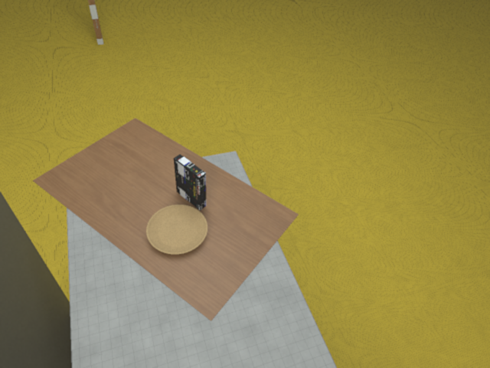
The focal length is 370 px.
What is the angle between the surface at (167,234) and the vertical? 90°
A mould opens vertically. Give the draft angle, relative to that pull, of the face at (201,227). 64°
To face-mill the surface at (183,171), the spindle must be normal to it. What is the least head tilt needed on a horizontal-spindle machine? 1°
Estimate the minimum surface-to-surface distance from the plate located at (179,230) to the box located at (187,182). 12 mm
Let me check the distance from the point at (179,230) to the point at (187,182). 132 mm
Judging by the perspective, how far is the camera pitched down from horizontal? 47°
